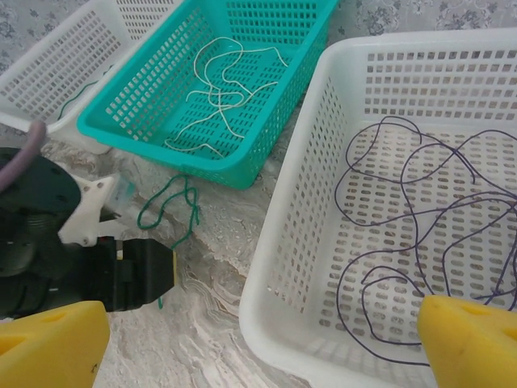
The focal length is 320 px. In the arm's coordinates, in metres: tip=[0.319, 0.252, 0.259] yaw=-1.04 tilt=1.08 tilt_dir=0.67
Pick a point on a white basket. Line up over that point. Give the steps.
White basket: pixel (291, 226)
Where the gripper would land: (315, 368)
Error right in the picture ≈ -0.011 m
Error up in the picture ≈ 0.114 m
Picture right, in the arm's axes = (cos(yaw), sin(yaw)) = (cos(-1.04), sin(-1.04)) = (0.506, -0.862)
Picture up, in the arm's axes = (-sin(yaw), cos(yaw)) = (0.862, 0.506)
Move = error right * picture right + error up * picture up = -0.011 * (0.506, -0.862) + 0.114 * (0.862, 0.506) = (0.093, 0.067) m
Target = tip + move = (0.319, 0.252) + (0.093, 0.067) = (0.412, 0.319) m
Distance to move = sqrt(0.093^2 + 0.067^2) = 0.115 m
Lined up before the move (within 0.02 m)? 0.115 >= 0.02, so no
